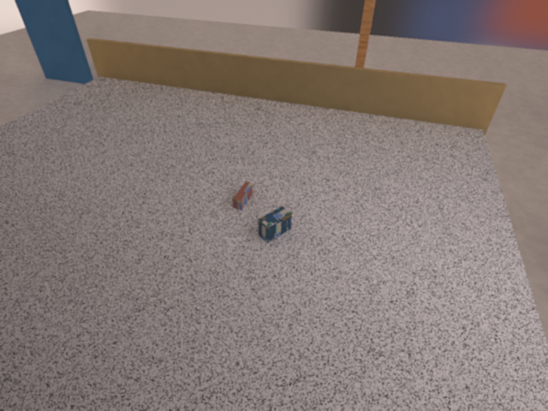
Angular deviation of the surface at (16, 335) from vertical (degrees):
90
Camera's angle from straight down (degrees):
51
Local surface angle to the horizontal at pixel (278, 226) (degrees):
89
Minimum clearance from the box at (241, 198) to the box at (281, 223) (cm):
8.9
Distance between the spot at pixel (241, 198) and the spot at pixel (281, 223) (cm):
12.8
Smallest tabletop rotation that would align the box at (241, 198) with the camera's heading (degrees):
20
